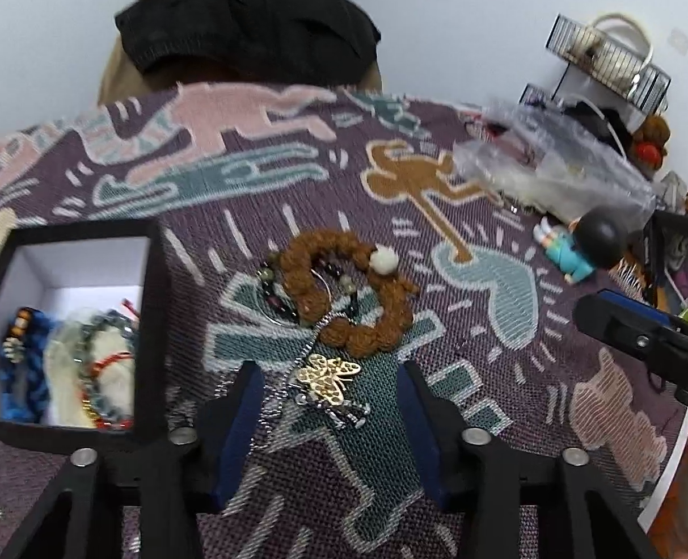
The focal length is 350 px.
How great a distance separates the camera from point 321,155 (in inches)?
13.55

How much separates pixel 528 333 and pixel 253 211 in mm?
245

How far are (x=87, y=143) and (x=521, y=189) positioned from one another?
47.5 cm

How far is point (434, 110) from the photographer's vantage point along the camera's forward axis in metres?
0.487

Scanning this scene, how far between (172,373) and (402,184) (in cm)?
27.4

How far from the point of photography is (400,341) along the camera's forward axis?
8.80 inches

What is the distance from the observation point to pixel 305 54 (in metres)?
0.499

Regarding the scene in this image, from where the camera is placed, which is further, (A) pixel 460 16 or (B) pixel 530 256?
(A) pixel 460 16

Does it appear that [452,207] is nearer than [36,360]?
No

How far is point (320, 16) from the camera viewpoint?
0.485m

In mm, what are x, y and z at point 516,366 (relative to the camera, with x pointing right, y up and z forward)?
(130, -65, 233)

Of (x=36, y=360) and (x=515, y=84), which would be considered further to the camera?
(x=515, y=84)

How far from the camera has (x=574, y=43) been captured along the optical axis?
497mm

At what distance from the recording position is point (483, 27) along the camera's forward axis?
77.3 centimetres

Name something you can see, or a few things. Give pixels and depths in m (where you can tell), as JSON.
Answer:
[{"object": "blue braided band", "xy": [24, 366]}, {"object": "thin silver chain", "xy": [313, 339]}, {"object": "gold pendant", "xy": [329, 376], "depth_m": 0.187}, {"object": "black box", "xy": [153, 327], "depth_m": 0.152}, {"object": "brown bead bracelet", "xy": [353, 293]}]

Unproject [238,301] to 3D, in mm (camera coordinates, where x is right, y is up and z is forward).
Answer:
(-66, -14, 214)

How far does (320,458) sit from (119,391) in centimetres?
11.2

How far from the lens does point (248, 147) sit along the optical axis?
1.070ft
